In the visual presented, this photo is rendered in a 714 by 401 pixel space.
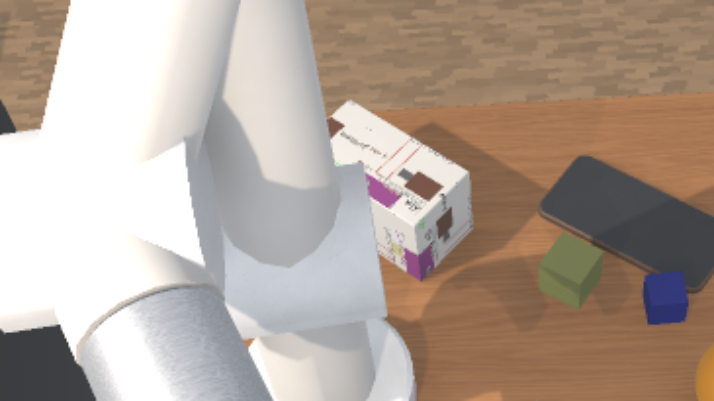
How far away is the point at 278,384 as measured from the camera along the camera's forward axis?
88.9cm

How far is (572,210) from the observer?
1.036 metres

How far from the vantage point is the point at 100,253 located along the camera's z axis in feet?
1.990

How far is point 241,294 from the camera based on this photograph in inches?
30.20

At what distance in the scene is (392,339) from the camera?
3.112ft

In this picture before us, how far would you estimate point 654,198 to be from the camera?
1.034 metres

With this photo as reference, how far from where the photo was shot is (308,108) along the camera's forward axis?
0.693 m

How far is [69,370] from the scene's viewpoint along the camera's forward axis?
1279mm
